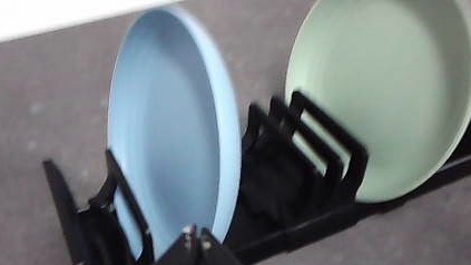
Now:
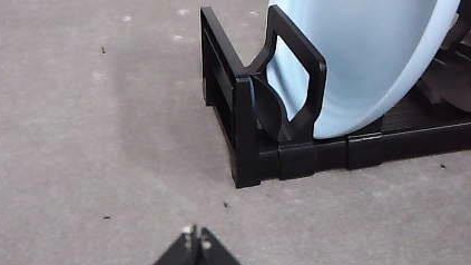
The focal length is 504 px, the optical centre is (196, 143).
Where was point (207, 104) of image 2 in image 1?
[63, 236]
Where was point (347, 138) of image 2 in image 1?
out of view
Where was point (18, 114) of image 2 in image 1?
out of view
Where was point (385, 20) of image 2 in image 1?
[195, 179]
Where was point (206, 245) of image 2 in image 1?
on the gripper
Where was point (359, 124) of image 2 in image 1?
out of view
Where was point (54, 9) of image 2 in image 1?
out of view
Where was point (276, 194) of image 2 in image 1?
out of view
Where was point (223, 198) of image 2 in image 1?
out of view
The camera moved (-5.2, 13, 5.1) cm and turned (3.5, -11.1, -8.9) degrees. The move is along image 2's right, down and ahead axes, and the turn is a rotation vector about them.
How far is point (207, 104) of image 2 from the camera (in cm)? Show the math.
In image 1: (63, 236)
Lens distortion: small
Without the rotation = (63, 236) rotated by (-3.5, 11.1, 8.9) degrees = (148, 251)
Parallax in y = 251 - 104 = 147 px
Pixels from centre = 251 - 143 = 108 px
Depth = (focal length * move down - pixels from centre * move ahead) / parallax = (504 * 13 - 108 * 5.1) / 147 = (6552 - 550.8) / 147 = 6001.2 / 147 = 40.8 cm
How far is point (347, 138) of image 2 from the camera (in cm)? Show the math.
In image 1: out of view, so can't triangulate
Depth by eye ≈ 32.6 cm
